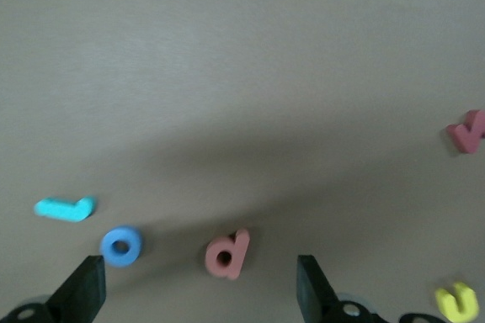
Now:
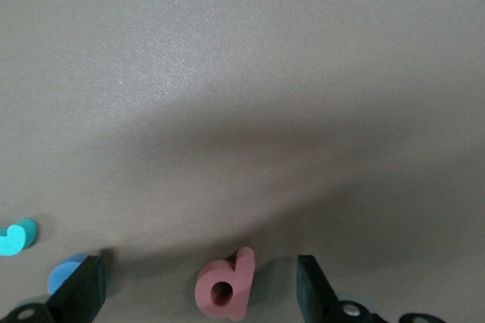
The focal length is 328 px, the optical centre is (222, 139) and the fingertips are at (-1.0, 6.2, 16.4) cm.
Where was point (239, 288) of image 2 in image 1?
[236, 256]
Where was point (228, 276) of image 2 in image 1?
[229, 247]
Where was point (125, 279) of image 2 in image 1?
[155, 245]
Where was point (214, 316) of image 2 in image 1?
[217, 275]
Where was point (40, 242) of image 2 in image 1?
[99, 213]
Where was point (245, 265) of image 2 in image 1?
[242, 240]
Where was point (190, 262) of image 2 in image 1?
[203, 235]
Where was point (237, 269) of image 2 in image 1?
[236, 243]
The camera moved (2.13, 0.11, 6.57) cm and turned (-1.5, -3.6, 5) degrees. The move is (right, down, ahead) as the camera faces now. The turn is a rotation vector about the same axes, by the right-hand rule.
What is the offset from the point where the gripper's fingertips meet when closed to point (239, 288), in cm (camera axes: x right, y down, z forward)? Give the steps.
Match in image 1: (236, 256)
Lens distortion: small
Without the rotation = (236, 256) rotated by (1.5, 3.6, -5) degrees = (266, 244)
Shift in y = 244 - 288 = -44 px
Pixels from centre = 244 - 139 = 105 px
Depth = (focal length * move down - pixels from centre * move ahead) / shift = (328 * 0.11 - 105 * 6.57) / (-44) = (36.08 - 689.85) / (-44) = -653.77 / (-44) = 14.9 cm
Right of the camera = (x - centre x) * depth / focal length = (239 - 222) * 14.9 / 328 = 0.8 cm
Down from the camera = (y - centre y) * depth / focal length = (288 - 139) * 14.9 / 328 = 6.8 cm
From the fingertips = (right, down, depth) - fingertips = (0.8, 6.8, 14.9) - (-1.0, 6.2, 16.4) = (1.8, 0.6, -1.5) cm
If I closed now, would that point be between the fingertips? yes
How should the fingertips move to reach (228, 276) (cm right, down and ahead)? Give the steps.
Match in image 1: (229, 247)
Lens distortion: small
Without the rotation = (229, 247) rotated by (1.5, 3.6, -5) degrees = (258, 236)
Shift in y = 236 - 276 = -40 px
Pixels from centre = 236 - 139 = 97 px
Depth = (focal length * move down - pixels from centre * move ahead) / shift = (328 * 0.11 - 97 * 6.57) / (-40) = (36.08 - 637.29) / (-40) = -601.21 / (-40) = 15.0 cm
Right of the camera = (x - centre x) * depth / focal length = (228 - 222) * 15.0 / 328 = 0.3 cm
Down from the camera = (y - centre y) * depth / focal length = (276 - 139) * 15.0 / 328 = 6.3 cm
From the fingertips = (right, down, depth) - fingertips = (0.3, 6.3, 15.0) - (-1.0, 6.2, 16.4) = (1.3, 0.1, -1.4) cm
If I closed now, would that point be between the fingertips? yes
